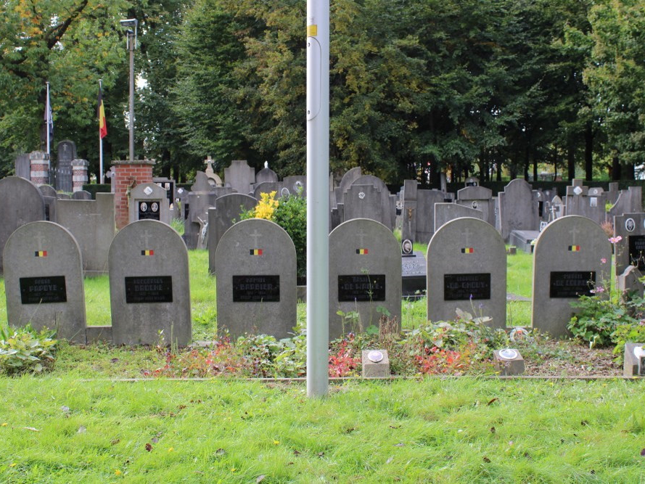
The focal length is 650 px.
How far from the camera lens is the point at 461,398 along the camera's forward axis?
14.6 ft

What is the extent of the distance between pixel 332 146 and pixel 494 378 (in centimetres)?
2428

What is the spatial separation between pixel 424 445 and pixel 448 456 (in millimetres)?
153

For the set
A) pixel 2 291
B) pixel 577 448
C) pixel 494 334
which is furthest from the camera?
pixel 2 291

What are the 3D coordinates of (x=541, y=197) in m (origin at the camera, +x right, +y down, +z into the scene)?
(6.86, -1.41, 20.31)

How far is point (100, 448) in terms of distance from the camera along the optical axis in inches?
147

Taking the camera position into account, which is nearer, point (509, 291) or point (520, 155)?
point (509, 291)

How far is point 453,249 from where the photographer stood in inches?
260

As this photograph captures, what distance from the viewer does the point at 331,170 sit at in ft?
93.3

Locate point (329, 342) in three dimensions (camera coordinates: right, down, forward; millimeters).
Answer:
(71, 983, 6363)

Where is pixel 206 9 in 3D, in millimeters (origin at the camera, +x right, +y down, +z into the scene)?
(-5934, -11904, 33115)

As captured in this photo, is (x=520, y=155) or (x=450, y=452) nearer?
(x=450, y=452)

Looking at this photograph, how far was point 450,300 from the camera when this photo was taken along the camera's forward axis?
21.8 feet

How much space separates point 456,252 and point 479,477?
3.44 m

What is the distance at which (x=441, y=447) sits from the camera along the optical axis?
3.74 meters

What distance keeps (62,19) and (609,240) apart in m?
25.9

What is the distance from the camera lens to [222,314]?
647 cm

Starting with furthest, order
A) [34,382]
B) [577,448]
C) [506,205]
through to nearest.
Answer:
[506,205] > [34,382] > [577,448]

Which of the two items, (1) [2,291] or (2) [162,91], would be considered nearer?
(1) [2,291]

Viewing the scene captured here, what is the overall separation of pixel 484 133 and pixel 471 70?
3988mm

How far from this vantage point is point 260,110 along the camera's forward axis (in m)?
30.0

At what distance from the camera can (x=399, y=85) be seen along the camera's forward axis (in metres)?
29.0

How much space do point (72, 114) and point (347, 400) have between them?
86.7ft
